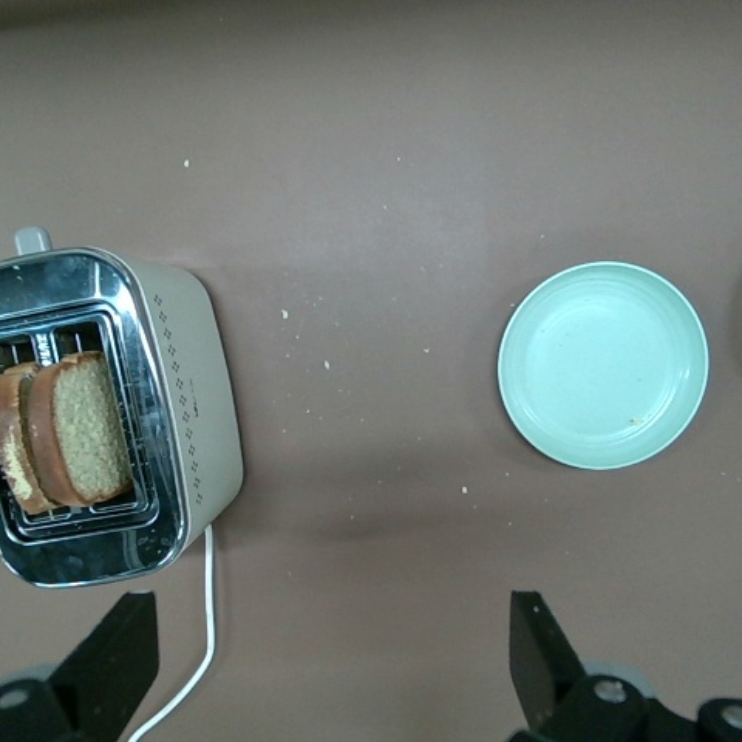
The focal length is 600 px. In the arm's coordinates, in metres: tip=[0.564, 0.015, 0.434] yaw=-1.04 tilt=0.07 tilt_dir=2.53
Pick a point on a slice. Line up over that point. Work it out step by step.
Slice: pixel (74, 418)
Where the gripper would land: (391, 387)
Gap right in the image ≈ -0.211 m
Gap up in the image ≈ 0.009 m, after correcting for the viewing angle (in raw pixels, the point is below the landing spot)
Image right, in the arm's axes = (cos(yaw), sin(yaw)) = (cos(-1.04), sin(-1.04)) = (0.506, -0.862)
Image up, in the arm's axes = (-sin(yaw), cos(yaw)) = (0.862, 0.506)
Move = gap right · image right + gap up · image up = -0.211 · (0.506, -0.862) + 0.009 · (0.862, 0.506) = (-0.099, 0.186) m
Goal = tip + move = (0.564, 0.015) + (-0.099, 0.186) = (0.465, 0.201) m
Length of the move = √((-0.099)² + 0.186²) = 0.211 m
Already lined up (within 0.02 m)? 0.211 ≥ 0.02, so no
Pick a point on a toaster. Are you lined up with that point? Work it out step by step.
Toaster: pixel (44, 305)
Where the gripper would land: (391, 387)
Gap right in the image ≈ -0.241 m
Gap up in the image ≈ 0.087 m
Image right, in the arm's axes = (cos(yaw), sin(yaw)) = (cos(-1.04), sin(-1.04)) = (0.506, -0.862)
Image up, in the arm's axes = (-sin(yaw), cos(yaw)) = (0.862, 0.506)
Move = gap right · image right + gap up · image up = -0.241 · (0.506, -0.862) + 0.087 · (0.862, 0.506) = (-0.047, 0.252) m
Goal = tip + move = (0.564, 0.015) + (-0.047, 0.252) = (0.517, 0.267) m
Length of the move = √((-0.047)² + 0.252²) = 0.256 m
Lined up (within 0.02 m)? 0.256 ≥ 0.02, so no
